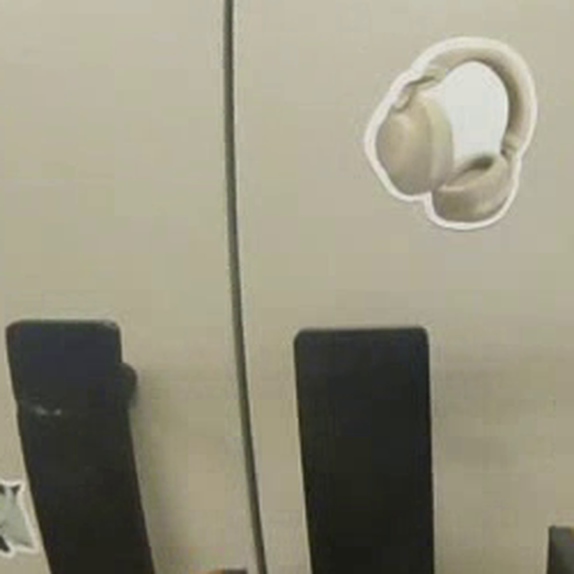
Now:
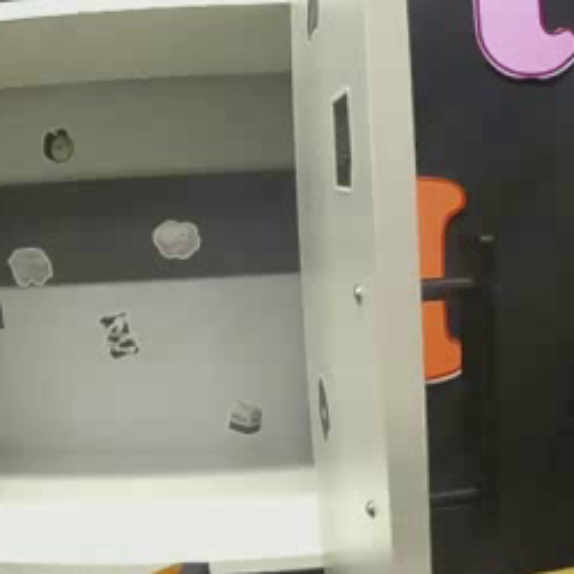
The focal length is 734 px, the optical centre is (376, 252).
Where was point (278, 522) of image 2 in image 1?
out of view
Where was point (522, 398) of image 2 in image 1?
out of view
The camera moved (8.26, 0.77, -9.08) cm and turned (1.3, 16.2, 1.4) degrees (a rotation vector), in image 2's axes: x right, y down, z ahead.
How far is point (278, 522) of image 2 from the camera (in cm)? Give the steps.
Match in image 1: out of view, so can't triangulate
Depth by eye ≈ 25.9 cm
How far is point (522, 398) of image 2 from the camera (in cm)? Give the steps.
Match in image 1: out of view, so can't triangulate
Depth by eye ≈ 44.7 cm
